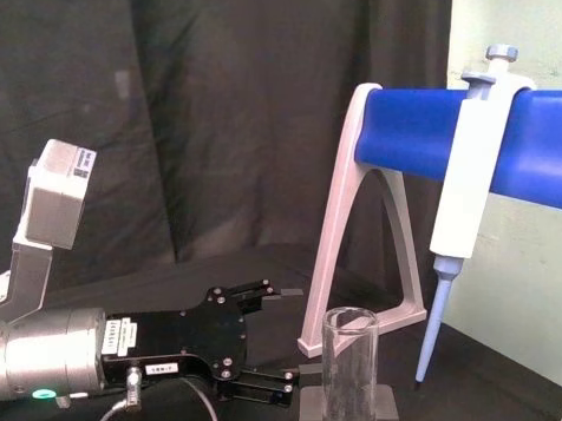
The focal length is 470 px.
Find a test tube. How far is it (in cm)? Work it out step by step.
Pixel: (344, 375)
Edges: (325, 400), (373, 400)
Span in the image = 373 - 325 = 48 px
Real span ~ 1.4 cm
Depth = focal length * real span / span in the image = 470 * 1.4 / 48 = 13.7 cm
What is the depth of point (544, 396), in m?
0.423
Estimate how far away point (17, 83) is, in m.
0.581
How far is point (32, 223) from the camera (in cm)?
22.6
